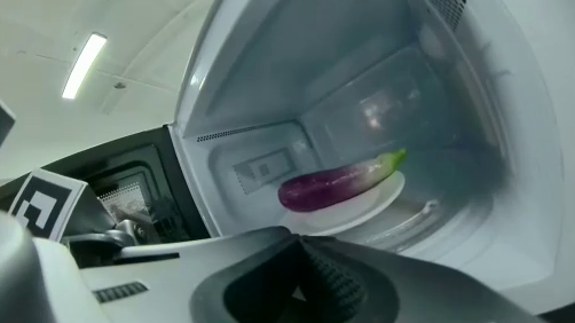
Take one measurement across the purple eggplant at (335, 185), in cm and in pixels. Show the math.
Real span ≈ 13.9 cm
Edges: (280, 200), (395, 169)
Span in the image = √((395 − 280)² + (200 − 169)²) = 119 px
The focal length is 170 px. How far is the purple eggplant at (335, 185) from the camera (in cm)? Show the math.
Distance = focal length × real span / span in the image = 170 × 13.9 / 119 = 19.9 cm
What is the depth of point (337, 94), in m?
0.33
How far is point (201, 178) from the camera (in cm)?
21.1
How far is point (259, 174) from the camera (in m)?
0.31
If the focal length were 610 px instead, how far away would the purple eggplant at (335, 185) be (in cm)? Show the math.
Distance = focal length × real span / span in the image = 610 × 13.9 / 119 = 71.3 cm
